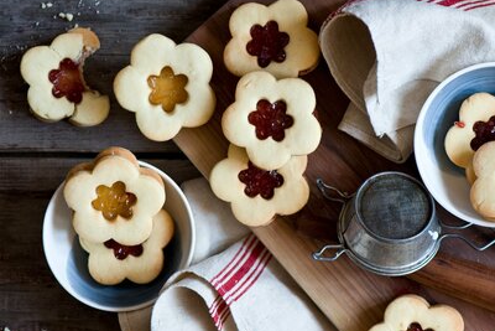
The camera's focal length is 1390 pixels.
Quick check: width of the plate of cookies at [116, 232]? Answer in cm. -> 10.0
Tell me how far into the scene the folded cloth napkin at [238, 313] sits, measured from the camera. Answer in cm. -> 89.7
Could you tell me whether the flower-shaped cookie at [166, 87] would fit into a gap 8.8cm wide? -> yes
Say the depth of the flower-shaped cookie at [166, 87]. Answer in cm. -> 88.5
